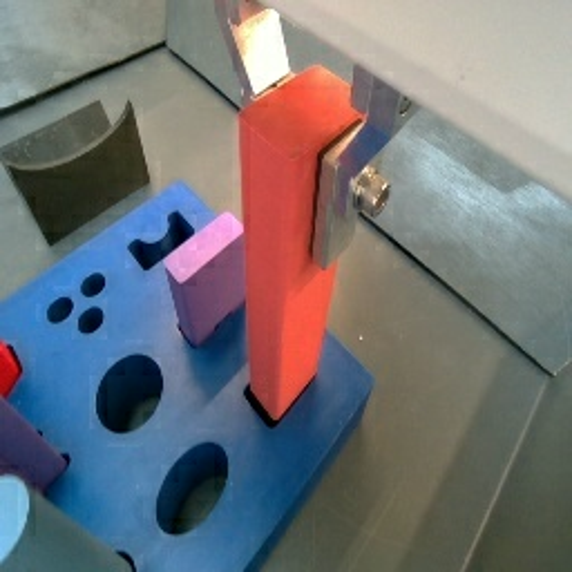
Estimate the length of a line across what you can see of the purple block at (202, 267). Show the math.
Physical span: about 5.8 cm
Edge pixels: (185, 245), (236, 310)
Span in the image = sqrt((236 - 185)^2 + (310 - 245)^2) = 83 px
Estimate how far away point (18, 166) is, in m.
0.31
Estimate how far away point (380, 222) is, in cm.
37.5
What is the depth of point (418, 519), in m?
0.24
